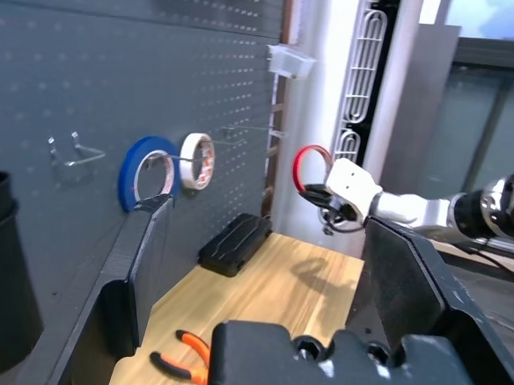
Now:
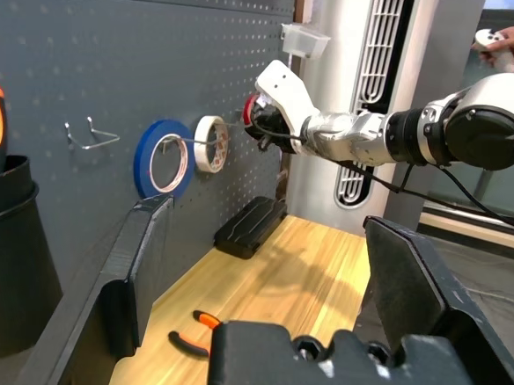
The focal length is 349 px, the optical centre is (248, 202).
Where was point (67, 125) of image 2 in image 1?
[51, 140]
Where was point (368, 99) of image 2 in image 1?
[352, 119]
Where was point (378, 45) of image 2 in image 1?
[361, 67]
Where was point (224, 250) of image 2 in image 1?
[209, 267]
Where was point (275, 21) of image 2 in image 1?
[262, 42]
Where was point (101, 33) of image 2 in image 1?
[89, 50]
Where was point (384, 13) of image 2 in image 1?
[367, 38]
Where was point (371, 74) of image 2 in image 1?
[355, 95]
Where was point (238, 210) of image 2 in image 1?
[223, 227]
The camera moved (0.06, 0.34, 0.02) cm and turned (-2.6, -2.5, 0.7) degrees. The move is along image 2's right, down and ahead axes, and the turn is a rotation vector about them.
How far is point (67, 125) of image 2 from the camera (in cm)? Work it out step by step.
Same point in image 1: (51, 140)
Lens distortion: small
Corrected for the turn = (51, 140) rotated by (2.6, 2.5, -0.7) degrees = (68, 127)
Parallax in y = 127 - 125 = 2 px, too small to triangulate
Depth by eye ≈ 33.8 cm
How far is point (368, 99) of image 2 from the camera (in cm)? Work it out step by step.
Same point in image 1: (352, 119)
Lens distortion: small
Corrected for the turn = (352, 119) rotated by (2.6, 2.5, -0.7) degrees = (369, 99)
Parallax in x = 369 - 368 = 1 px, too small to triangulate
Depth by eye ≈ 97.4 cm
